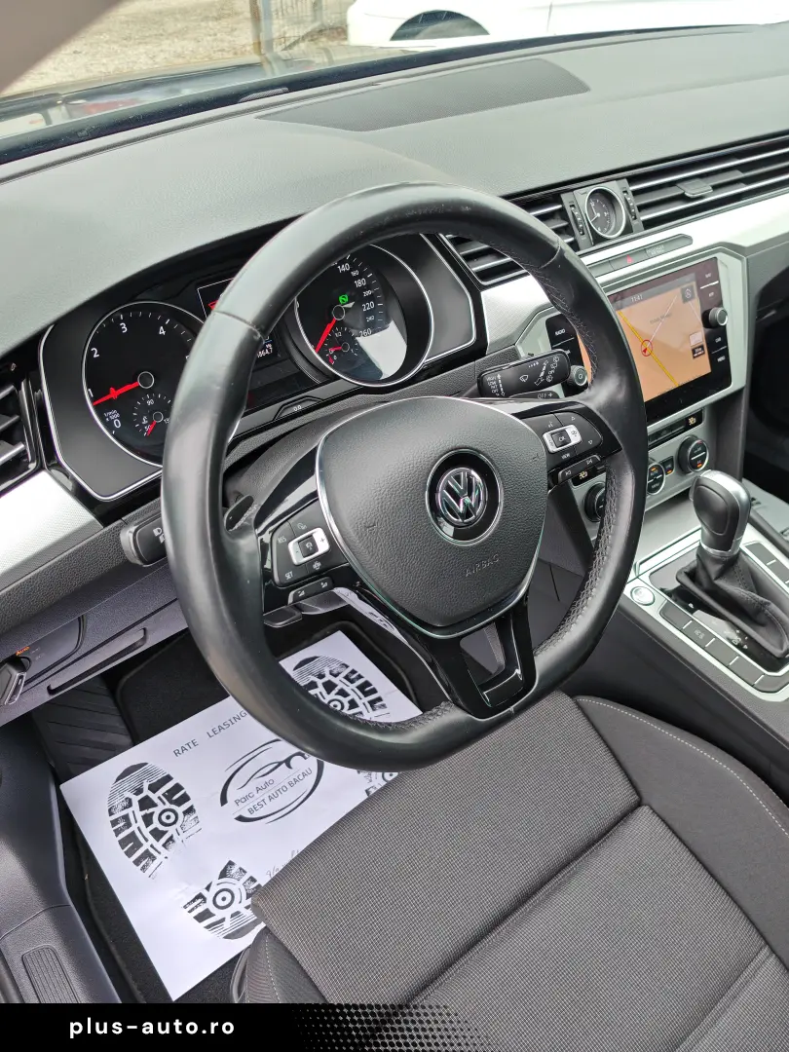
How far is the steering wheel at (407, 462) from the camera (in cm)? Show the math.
Edges: (403, 186), (403, 770)
Actual size ≈ 39.4 cm
Size in pixels = 770 − 186 = 584 px
Focal length ≈ 790 px
Depth = focal length × actual size / size in pixels = 790 × 39.4 / 584 = 53.3 cm
